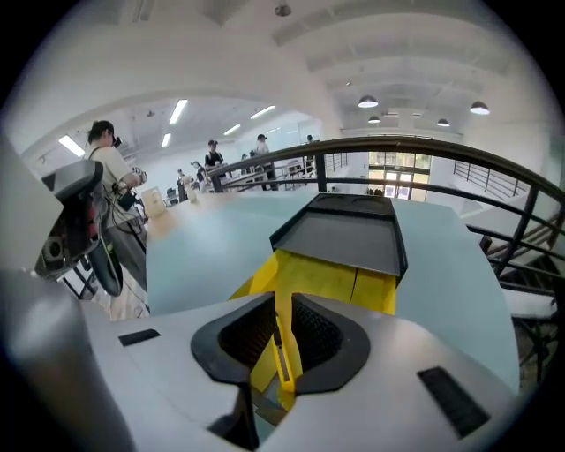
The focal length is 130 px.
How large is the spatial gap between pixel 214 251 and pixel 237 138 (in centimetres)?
614.0

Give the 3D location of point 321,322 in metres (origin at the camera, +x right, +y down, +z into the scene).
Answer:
(0.023, 0.056, 0.066)

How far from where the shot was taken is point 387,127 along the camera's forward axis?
3.69 meters

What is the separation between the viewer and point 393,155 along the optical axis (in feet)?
13.82

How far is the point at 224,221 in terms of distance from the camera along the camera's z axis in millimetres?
546

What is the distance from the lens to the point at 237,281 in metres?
0.24

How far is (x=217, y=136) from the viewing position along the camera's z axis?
13.967 ft

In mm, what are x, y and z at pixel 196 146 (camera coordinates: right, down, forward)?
(-3120, -2941, 3899)

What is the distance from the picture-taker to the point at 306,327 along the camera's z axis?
0.260 feet

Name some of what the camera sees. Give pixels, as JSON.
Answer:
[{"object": "thin yellow strip", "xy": [285, 353]}]

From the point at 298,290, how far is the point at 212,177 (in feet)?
5.97

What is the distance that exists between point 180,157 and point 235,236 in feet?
17.65

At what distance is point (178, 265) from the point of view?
0.32 meters

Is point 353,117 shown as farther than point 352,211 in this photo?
Yes

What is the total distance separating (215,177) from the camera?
5.115 ft

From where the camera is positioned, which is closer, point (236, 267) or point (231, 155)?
point (236, 267)

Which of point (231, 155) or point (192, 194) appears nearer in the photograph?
point (192, 194)

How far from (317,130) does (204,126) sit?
4.05 meters
